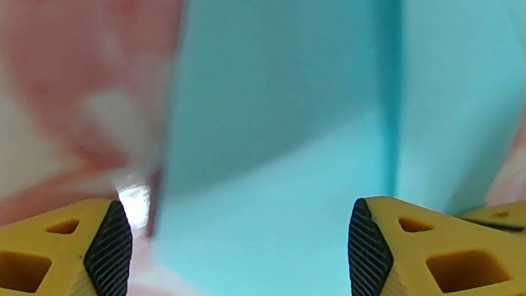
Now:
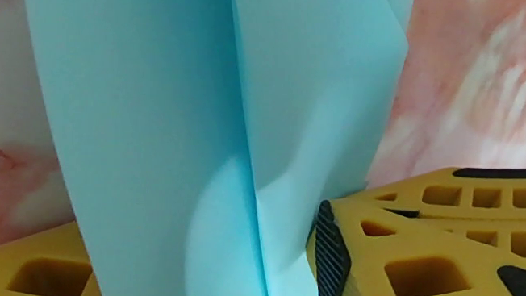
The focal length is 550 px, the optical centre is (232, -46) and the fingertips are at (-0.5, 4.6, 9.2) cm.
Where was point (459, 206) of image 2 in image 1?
out of view
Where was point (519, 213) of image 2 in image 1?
out of view
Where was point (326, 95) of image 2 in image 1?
[460, 122]
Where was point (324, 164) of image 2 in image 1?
[451, 182]
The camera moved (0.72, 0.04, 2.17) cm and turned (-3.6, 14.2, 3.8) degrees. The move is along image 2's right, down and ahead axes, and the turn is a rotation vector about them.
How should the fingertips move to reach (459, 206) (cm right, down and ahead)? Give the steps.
In image 1: out of view, so can't triangulate
Estimated depth ≈ 11.1 cm
Right of the camera ≈ 5.4 cm
Down from the camera ≈ 6.0 cm
From the fingertips = (right, down, depth) - fingertips = (5.4, 6.0, 11.1) - (-0.5, 4.6, 9.2) = (5.9, 1.4, 1.9) cm
Would the fingertips close on that exact spot? no
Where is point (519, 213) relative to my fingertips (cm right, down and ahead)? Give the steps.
In image 1: out of view, so can't triangulate
Estimated depth ≈ 10.3 cm
Right of the camera ≈ 6.7 cm
Down from the camera ≈ 6.1 cm
From the fingertips = (right, down, depth) - fingertips = (6.7, 6.1, 10.3) - (-0.5, 4.6, 9.2) = (7.2, 1.5, 1.1) cm
Would the fingertips close on that exact spot? no
